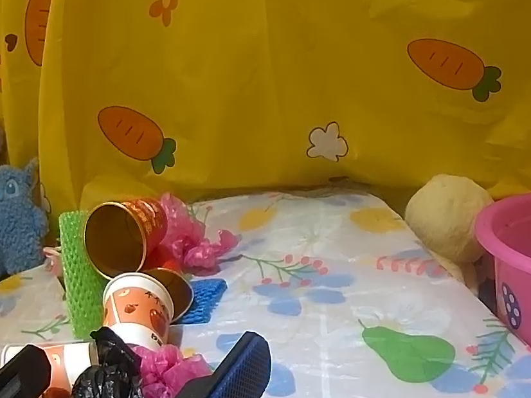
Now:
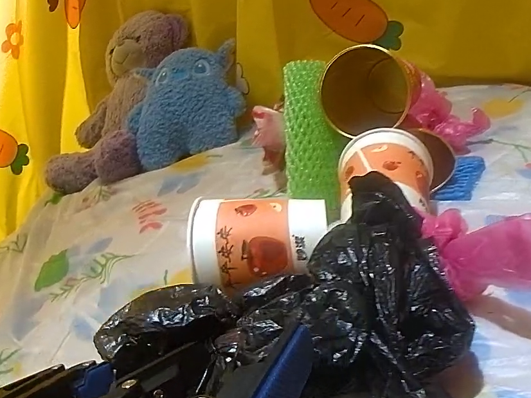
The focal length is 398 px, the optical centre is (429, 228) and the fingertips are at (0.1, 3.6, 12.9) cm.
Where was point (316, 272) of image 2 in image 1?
out of view
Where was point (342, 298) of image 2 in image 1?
out of view
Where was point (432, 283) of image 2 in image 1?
out of view
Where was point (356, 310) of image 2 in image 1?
out of view
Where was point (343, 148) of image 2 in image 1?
[104, 290]
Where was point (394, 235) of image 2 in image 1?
[122, 372]
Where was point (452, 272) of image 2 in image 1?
[164, 397]
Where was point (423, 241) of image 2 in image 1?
[140, 376]
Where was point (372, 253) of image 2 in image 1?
[104, 389]
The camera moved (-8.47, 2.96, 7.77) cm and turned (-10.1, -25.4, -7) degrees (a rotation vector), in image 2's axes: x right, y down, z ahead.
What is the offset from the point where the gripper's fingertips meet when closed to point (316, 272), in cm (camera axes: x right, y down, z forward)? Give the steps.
In image 1: out of view, so can't triangulate
Estimated depth ≈ 15.2 cm
Right of the camera = (x − centre x) × depth ÷ focal length = (316 − 429) × 15.2 ÷ 398 = -4.3 cm
Down from the camera = (y − centre y) × depth ÷ focal length = (272 − 228) × 15.2 ÷ 398 = 1.7 cm
From the fingertips = (right, down, depth) − fingertips = (-4.3, 1.7, 15.2) − (0.1, 3.6, 12.9) = (-4.4, -1.9, 2.3) cm
Would the fingertips close on that exact spot? no
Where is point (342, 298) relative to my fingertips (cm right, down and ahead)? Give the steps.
In image 1: out of view, so can't triangulate
Estimated depth ≈ 14.0 cm
Right of the camera = (x − centre x) × depth ÷ focal length = (342 − 429) × 14.0 ÷ 398 = -3.1 cm
Down from the camera = (y − centre y) × depth ÷ focal length = (298 − 228) × 14.0 ÷ 398 = 2.5 cm
From the fingertips = (right, down, depth) − fingertips = (-3.1, 2.5, 14.0) − (0.1, 3.6, 12.9) = (-3.2, -1.1, 1.1) cm
Would the fingertips close on that exact spot? maybe
